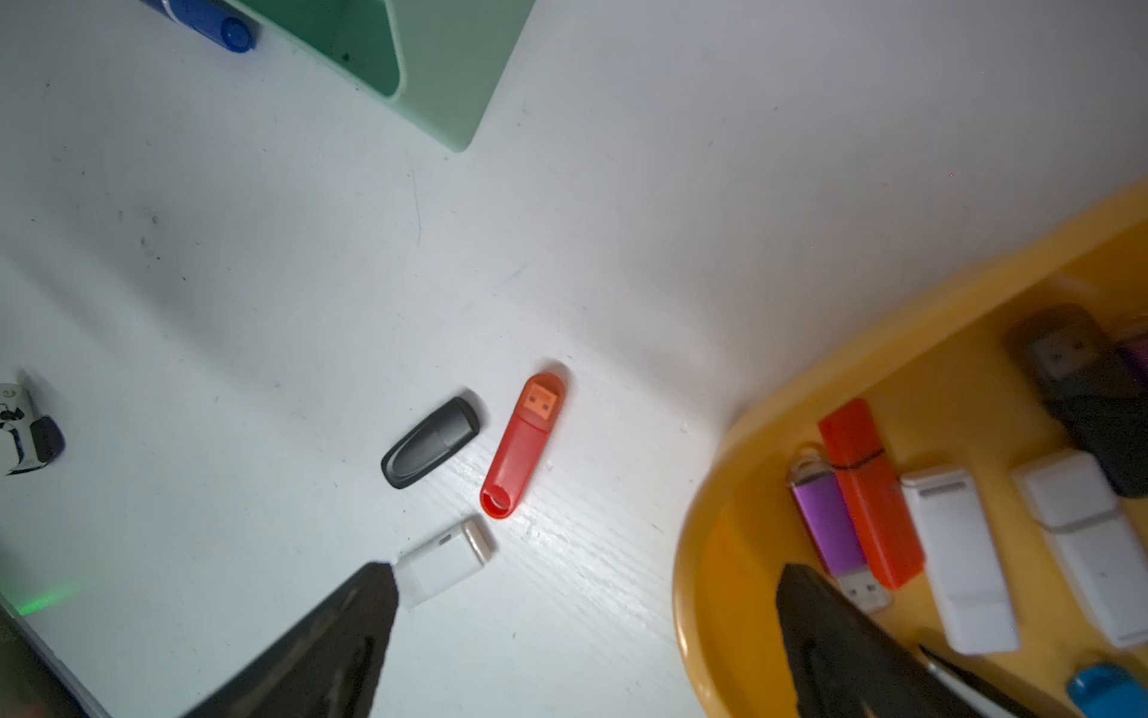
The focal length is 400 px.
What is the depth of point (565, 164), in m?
0.153
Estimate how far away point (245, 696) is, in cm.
6.1
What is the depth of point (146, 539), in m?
0.237
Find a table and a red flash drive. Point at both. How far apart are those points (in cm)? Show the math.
Table: at (248, 310), depth ≈ 20.0 cm
Red flash drive: at (523, 444), depth ≈ 16.4 cm
Offset across the image ≈ 15.2 cm
Depth offset = 20.0 − 16.4 = 3.6 cm
Straight-line distance = √(offset across the image² + depth offset²) = √(15.2² + 3.6²) = 15.6 cm
